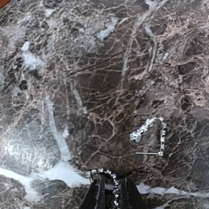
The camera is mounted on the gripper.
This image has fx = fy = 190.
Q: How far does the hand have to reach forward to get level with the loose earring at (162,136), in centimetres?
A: 1.5 centimetres
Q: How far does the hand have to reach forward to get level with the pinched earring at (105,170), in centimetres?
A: 0.6 centimetres
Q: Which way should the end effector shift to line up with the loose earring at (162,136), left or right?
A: right
